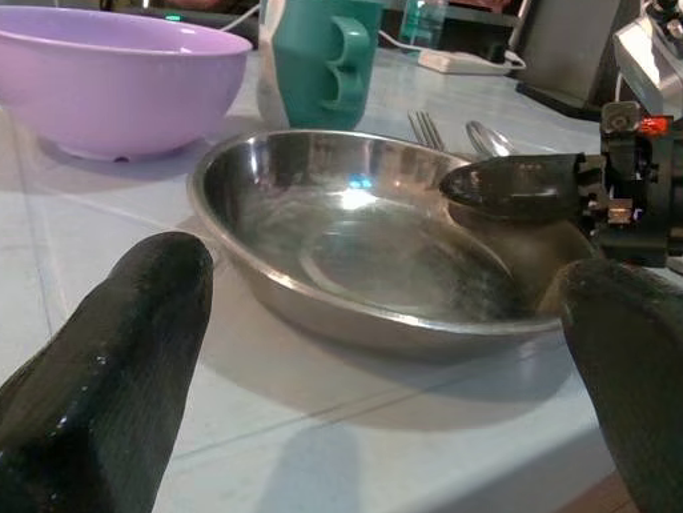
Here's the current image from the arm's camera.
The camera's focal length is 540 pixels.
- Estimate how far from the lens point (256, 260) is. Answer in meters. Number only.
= 0.169
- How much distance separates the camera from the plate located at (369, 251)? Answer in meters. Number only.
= 0.242
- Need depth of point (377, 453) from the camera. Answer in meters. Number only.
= 0.142
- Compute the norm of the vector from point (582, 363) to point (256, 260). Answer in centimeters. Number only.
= 10.3
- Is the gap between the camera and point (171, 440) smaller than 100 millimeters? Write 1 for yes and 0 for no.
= 1
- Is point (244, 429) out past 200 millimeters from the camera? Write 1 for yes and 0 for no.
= 0
